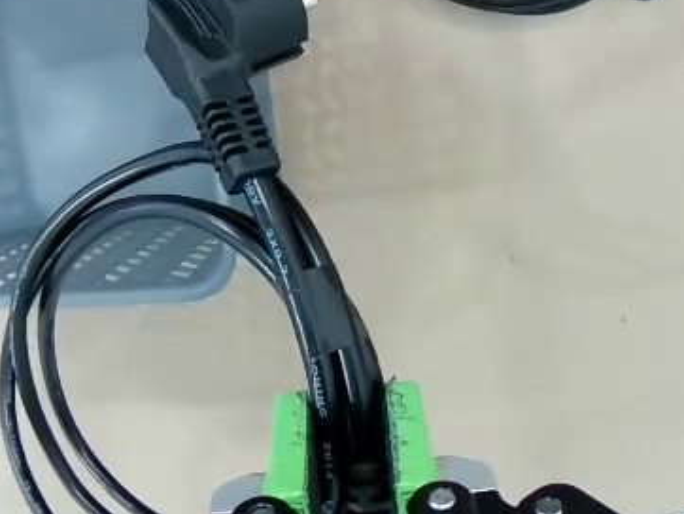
how far apart pixel (514, 195) and the tan table at (650, 252)
[m]
=> 0.092 m
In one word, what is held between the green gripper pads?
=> Cable
Along the camera's depth axis, how much farther is pixel (114, 416) than pixel (446, 110)? [m]
=> 0.098 m
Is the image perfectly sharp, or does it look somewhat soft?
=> It looks somewhat soft, with fine details a little blurred.
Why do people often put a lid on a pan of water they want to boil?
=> A lid traps heat, so the water boils sooner.
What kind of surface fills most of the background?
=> A plain, pale beige surface
